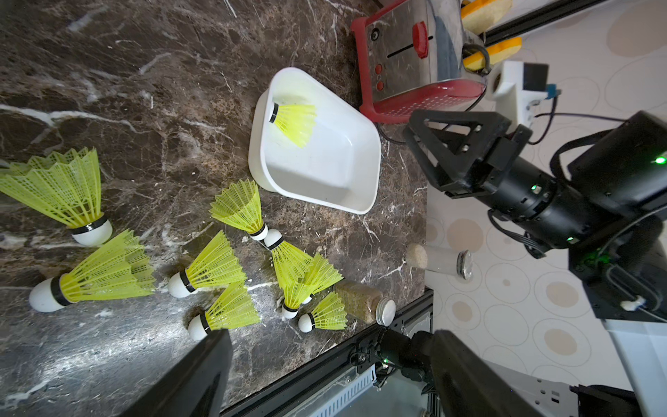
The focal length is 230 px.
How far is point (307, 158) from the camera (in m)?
0.407
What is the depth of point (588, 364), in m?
0.549
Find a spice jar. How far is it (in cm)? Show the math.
Pixel: (371, 307)
Endpoints: (355, 317), (372, 287)
Size in the image = sqrt((372 - 355)^2 + (317 - 287)^2) = 34 px
True size: about 5.9 cm
Distance from the camera = focal length * true size / size in the image = 230 * 5.9 / 34 = 39.9 cm
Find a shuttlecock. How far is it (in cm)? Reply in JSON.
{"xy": [112, 275], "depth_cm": 20.1}
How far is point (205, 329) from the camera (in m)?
0.276
